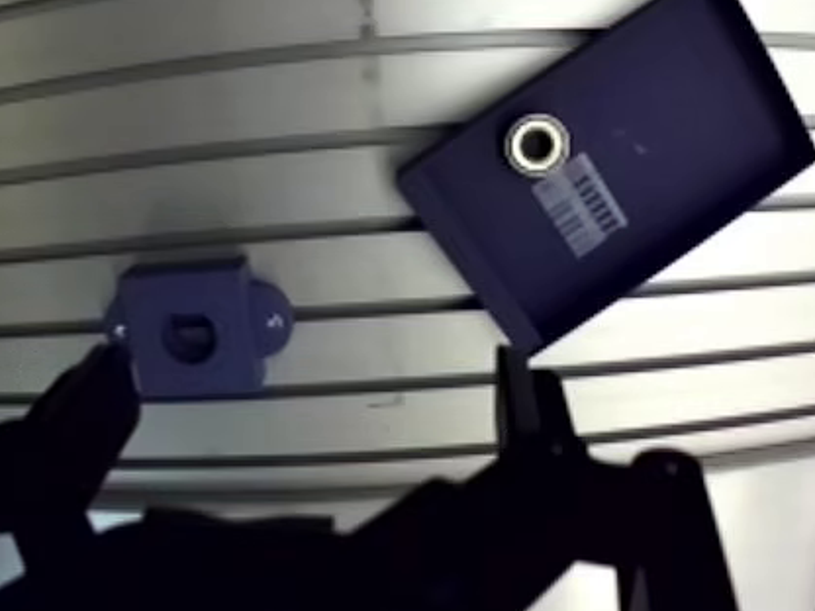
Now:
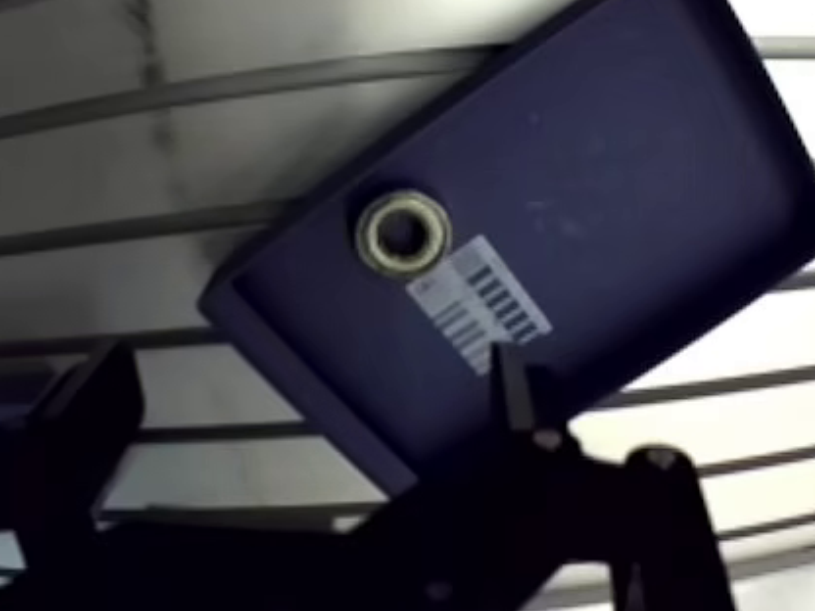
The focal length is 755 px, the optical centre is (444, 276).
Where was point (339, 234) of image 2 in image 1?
[492, 141]
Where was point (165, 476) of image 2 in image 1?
[324, 350]
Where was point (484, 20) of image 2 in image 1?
[589, 12]
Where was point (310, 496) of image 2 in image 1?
[441, 367]
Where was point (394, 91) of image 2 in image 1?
[526, 55]
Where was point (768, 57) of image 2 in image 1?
[764, 46]
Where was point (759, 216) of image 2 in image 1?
[762, 151]
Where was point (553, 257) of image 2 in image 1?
[629, 171]
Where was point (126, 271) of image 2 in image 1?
[325, 172]
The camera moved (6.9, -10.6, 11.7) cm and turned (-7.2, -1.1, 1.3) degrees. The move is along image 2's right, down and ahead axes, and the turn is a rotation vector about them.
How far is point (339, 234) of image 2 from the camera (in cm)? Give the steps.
In image 1: (492, 141)
Lens distortion: small
Without the rotation = (492, 141) rotated by (7.2, 1.1, -1.3) degrees = (504, 39)
Disparity in y = 39 - 234 = -195 px
Pixels from centre = 39 - 276 = -237 px
Depth = (focal length * move down - pixels from centre * move ahead) / disparity = (755 * (-10.6) - (-237) * 11.7) / (-195) = (-8003 - (-2772.9)) / (-195) = -5230.1 / (-195) = 26.8 cm
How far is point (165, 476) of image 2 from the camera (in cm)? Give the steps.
In image 1: (324, 350)
Lens distortion: too large to triangulate
Depth by eye ≈ 33.1 cm
